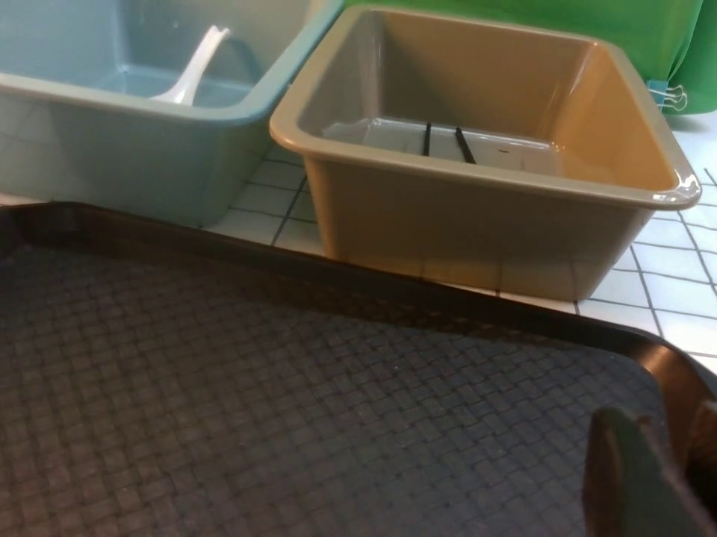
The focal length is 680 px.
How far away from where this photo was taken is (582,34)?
61.2 cm

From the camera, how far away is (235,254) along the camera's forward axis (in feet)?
1.310

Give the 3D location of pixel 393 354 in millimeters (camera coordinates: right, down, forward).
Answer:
(18, 44, 346)

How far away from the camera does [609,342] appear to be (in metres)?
0.362

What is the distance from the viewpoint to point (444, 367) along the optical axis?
13.44 inches

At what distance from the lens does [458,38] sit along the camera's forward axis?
1.869ft

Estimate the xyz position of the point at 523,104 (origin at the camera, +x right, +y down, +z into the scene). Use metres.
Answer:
(0.145, -0.144, 0.587)

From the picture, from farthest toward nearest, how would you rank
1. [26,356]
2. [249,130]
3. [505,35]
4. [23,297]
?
[505,35], [249,130], [23,297], [26,356]

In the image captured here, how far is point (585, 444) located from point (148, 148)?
0.912 ft

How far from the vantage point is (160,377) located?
0.322 m

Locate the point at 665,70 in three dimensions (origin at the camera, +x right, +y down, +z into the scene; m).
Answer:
(0.287, -0.186, 0.617)

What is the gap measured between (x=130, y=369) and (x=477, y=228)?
0.189 metres

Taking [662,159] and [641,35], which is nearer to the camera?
[662,159]

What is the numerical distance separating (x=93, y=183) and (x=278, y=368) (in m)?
0.178

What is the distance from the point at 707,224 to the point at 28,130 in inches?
18.34

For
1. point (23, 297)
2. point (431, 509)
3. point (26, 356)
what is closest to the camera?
point (431, 509)

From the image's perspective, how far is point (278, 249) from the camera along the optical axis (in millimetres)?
396

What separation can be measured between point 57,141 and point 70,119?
23mm

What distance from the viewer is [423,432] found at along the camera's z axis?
30.5 centimetres

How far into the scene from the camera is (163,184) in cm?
41.3

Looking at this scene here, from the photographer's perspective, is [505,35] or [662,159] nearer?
[662,159]

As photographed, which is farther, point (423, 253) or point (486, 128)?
point (486, 128)
